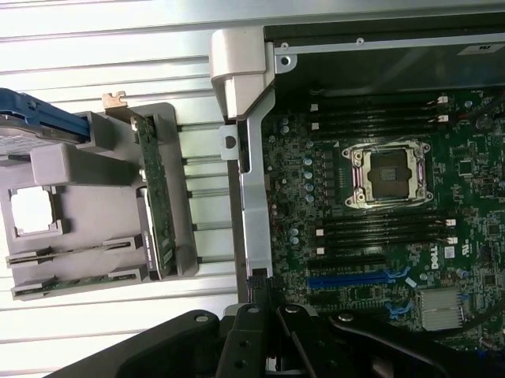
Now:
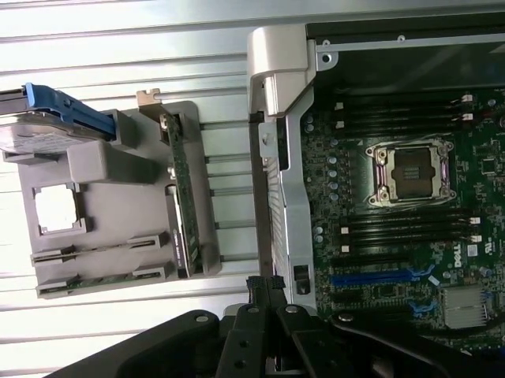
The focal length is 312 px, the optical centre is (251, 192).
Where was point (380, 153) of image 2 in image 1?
[356, 155]
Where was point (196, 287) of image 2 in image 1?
[172, 288]
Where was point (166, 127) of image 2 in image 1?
[137, 130]
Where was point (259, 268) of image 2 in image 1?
[235, 270]
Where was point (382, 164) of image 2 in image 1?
[358, 165]
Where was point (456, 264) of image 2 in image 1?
[433, 266]
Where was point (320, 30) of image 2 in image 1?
[278, 32]
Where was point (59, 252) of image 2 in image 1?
[35, 254]
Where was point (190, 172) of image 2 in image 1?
[166, 173]
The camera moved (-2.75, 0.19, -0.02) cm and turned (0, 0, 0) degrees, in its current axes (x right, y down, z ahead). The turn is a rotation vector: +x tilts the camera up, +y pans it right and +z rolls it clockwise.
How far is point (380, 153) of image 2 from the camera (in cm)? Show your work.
In image 1: (356, 155)
Lens distortion: small
Without the rotation = (356, 155) rotated by (0, 0, 0) degrees = (356, 155)
Parallax in x = 356 - 380 = -24 px
Pixels from centre = 356 - 251 = 105 px
Depth = (focal length * move right - pixels from centre * move ahead) / parallax = (312 * (-2.75) - 105 * (-0.02)) / (-24) = (-858 - (-2.1)) / (-24) = -855.9 / (-24) = 35.7 cm
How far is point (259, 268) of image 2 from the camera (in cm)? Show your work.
In image 1: (235, 270)
Lens distortion: small
Without the rotation = (235, 270) rotated by (0, 0, 0) degrees = (235, 270)
Parallax in x = 235 - 259 = -24 px
Pixels from centre = 235 - 251 = -16 px
Depth = (focal length * move right - pixels from centre * move ahead) / parallax = (312 * (-2.75) - (-16) * (-0.02)) / (-24) = (-858 - 0.32) / (-24) = -858.32 / (-24) = 35.8 cm
